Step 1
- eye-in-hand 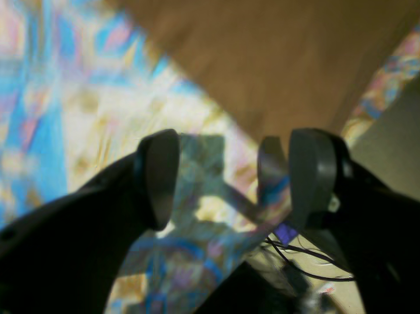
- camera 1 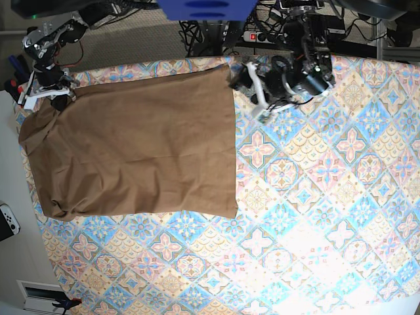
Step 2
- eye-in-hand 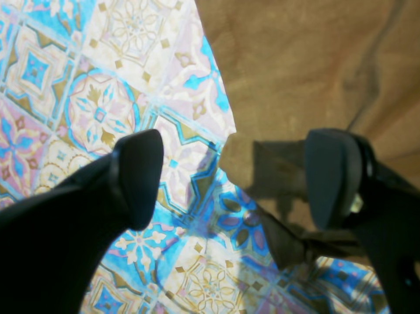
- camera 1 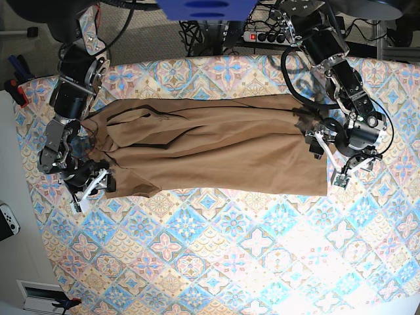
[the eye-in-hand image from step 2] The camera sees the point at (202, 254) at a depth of 233 mm.
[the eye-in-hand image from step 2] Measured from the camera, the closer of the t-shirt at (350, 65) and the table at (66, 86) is the t-shirt.
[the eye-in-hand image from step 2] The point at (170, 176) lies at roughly 236 mm from the camera.
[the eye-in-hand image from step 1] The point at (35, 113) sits 134 mm from the camera.
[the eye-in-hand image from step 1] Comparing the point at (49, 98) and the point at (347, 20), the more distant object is the point at (347, 20).
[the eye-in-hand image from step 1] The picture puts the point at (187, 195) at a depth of 155 mm.
